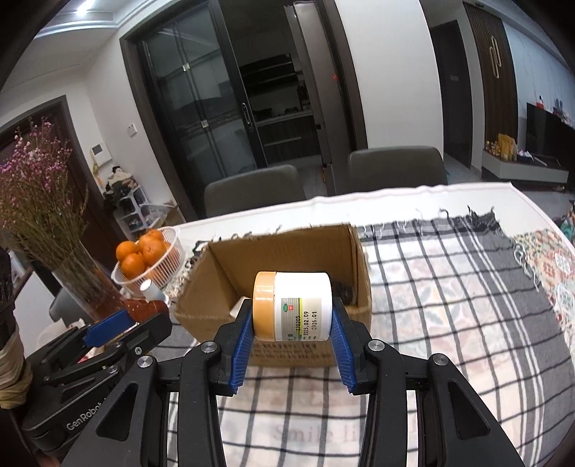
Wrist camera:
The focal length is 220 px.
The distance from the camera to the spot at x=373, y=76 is 3 ft.
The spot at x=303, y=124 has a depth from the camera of 10 ft.
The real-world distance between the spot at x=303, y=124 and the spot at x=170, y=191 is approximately 7 ft.
